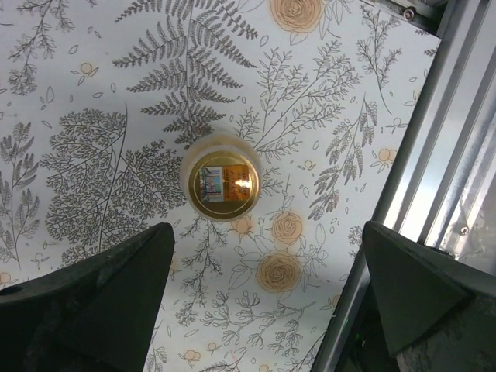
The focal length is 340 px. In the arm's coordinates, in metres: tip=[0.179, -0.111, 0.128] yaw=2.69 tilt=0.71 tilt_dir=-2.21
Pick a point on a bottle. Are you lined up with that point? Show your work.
Bottle: at (222, 167)
Going straight down, the gripper lands at: (245, 185)
Error right in the picture ~ -0.019 m
Error up in the picture ~ 0.025 m
Picture right, in the arm's axes = (cos(yaw), sin(yaw)) = (cos(2.69), sin(2.69)) = (-0.900, 0.436)
Picture up, in the arm's axes = (-sin(yaw), cos(yaw)) = (-0.436, -0.900)
Move = error right * picture right + error up * picture up = -0.019 * (-0.900, 0.436) + 0.025 * (-0.436, -0.900) = (0.006, -0.031) m
Goal = tip + move = (0.179, -0.111) + (0.006, -0.031) = (0.185, -0.142) m
Length of the move = sqrt(0.006**2 + (-0.031)**2) = 0.032 m
Lined up (within 0.02 m)? 0.032 >= 0.02, so no
